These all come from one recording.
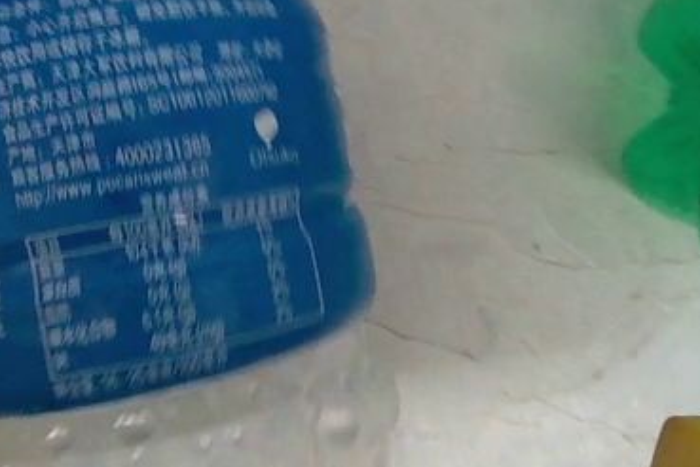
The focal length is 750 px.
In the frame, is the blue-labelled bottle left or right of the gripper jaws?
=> left
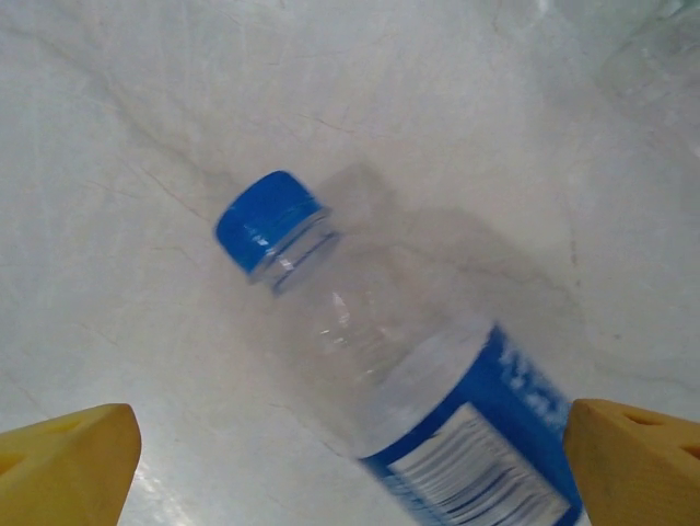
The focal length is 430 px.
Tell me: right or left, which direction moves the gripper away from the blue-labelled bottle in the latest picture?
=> left
